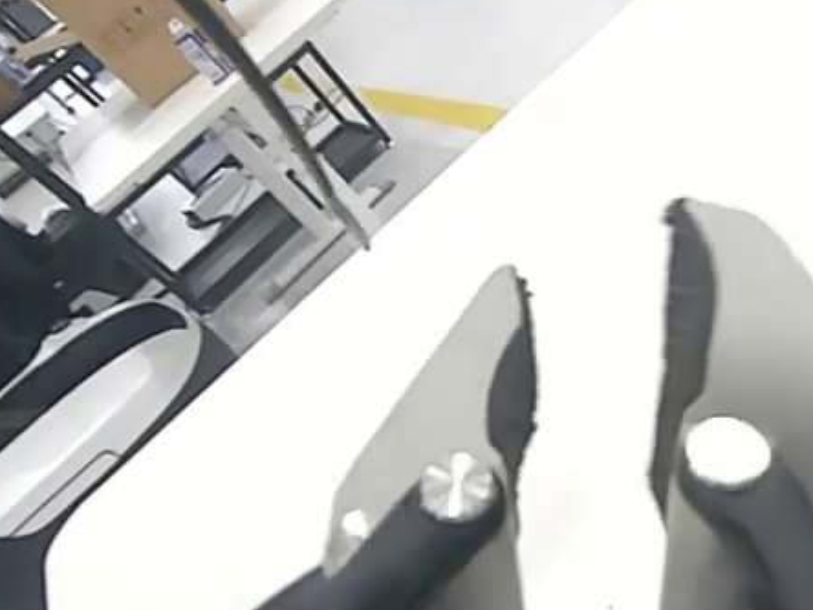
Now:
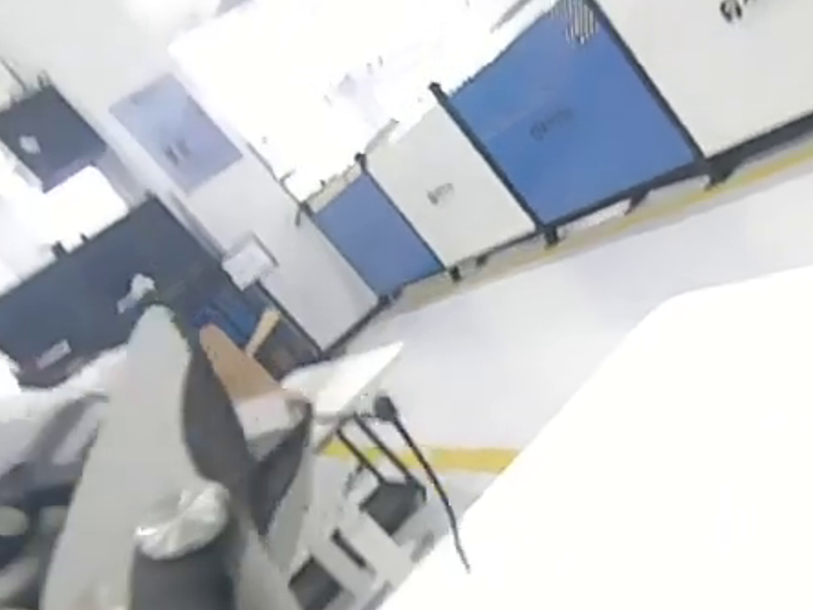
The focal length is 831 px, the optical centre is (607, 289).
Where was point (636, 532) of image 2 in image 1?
[654, 234]
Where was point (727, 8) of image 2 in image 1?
out of view
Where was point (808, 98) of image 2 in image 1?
out of view
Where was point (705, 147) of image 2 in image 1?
out of view
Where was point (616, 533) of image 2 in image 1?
[626, 232]
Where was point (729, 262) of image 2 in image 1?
out of view
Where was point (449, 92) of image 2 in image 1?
out of view
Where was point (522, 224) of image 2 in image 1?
out of view
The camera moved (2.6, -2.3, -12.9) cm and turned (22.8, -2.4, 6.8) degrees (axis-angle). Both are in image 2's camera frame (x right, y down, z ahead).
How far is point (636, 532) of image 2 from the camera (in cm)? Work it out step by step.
Same point in image 1: (654, 234)
Lens distortion: small
Without the rotation = (654, 234) rotated by (-22.8, 2.4, -6.8) degrees = (706, 567)
Disparity in x = 706 - 636 = 70 px
Pixels from centre = 706 - 607 = 99 px
Depth = (focal length × move right - pixels from centre × move ahead) / disparity = (831 × 2.6 - 99 × (-12.9)) / 70 = (2160.6 - (-1277.1)) / 70 = 3437.7 / 70 = 49.1 cm
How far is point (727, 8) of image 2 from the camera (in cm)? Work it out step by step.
Same point in image 1: out of view, so can't triangulate
Depth ≈ 282.4 cm
